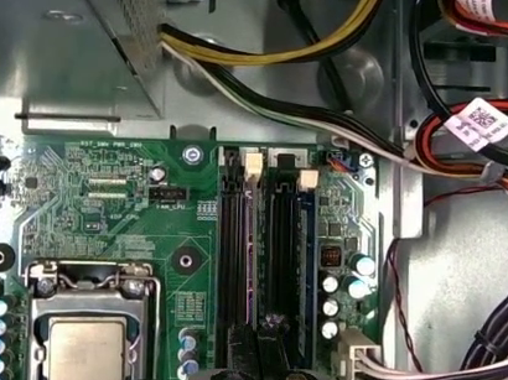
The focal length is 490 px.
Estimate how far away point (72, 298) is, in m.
0.192
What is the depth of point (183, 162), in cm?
20.3
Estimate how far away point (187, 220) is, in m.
0.203
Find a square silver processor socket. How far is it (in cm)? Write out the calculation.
Position in the image: (87, 347)
Edge pixels: (46, 359), (125, 359)
Span in pixels = 125 − 46 = 79 px
Physical span ≈ 3.1 cm
Depth = focal length × physical span / span in pixels = 490 × 3.1 / 79 = 19.2 cm
